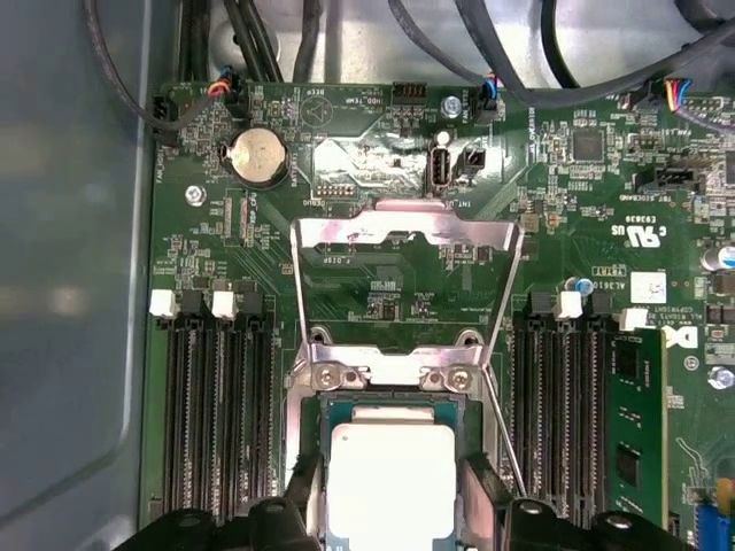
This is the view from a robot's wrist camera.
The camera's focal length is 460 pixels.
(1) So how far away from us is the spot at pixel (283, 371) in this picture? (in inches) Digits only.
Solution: 6.5
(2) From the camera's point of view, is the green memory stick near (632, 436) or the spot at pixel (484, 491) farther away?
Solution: green memory stick near (632, 436)
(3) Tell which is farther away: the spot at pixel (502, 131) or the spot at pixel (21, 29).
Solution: spot at pixel (502, 131)
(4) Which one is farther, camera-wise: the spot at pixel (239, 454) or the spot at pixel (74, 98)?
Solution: spot at pixel (239, 454)
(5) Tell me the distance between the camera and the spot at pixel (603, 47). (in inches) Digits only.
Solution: 7.3
